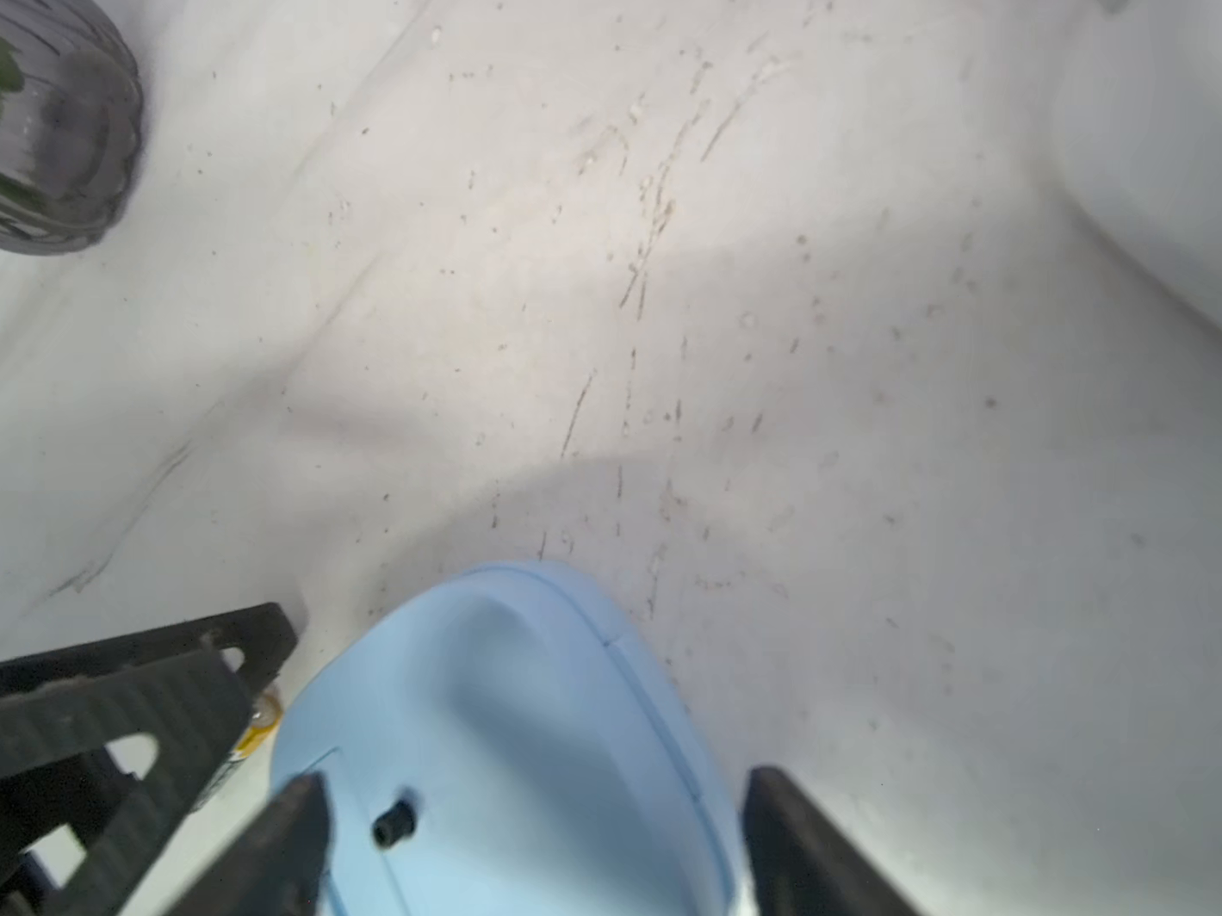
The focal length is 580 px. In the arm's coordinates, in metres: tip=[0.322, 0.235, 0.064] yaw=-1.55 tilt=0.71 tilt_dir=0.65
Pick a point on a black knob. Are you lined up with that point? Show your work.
Black knob: at (395, 826)
Going straight down, the gripper lands at: (558, 779)
Gap right in the picture ≈ -0.035 m
Gap up in the picture ≈ -0.013 m
Picture right, in the arm's axes = (cos(yaw), sin(yaw)) = (cos(-1.55), sin(-1.55)) = (0.021, -1.000)
Picture up, in the arm's axes = (-sin(yaw), cos(yaw)) = (1.000, 0.021)
Move = gap right × picture right + gap up × picture up = -0.035 × (0.021, -1.000) + (-0.013) × (1.000, 0.021) = (-0.014, 0.035) m
New position = tip + move = (0.322, 0.235) + (-0.014, 0.035) = (0.308, 0.270) m
Length of the move = √((-0.014)² + 0.035²) = 0.038 m
Lined up (within 0.02 m)? 0.038 ≥ 0.02, so no
